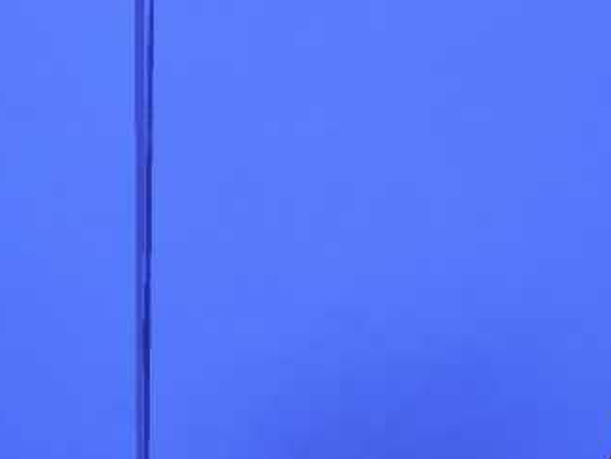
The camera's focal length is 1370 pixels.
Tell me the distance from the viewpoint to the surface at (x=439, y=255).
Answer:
49.4 cm.
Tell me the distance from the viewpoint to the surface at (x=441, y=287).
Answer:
50.9 cm.
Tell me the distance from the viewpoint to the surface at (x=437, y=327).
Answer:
52.9 cm.
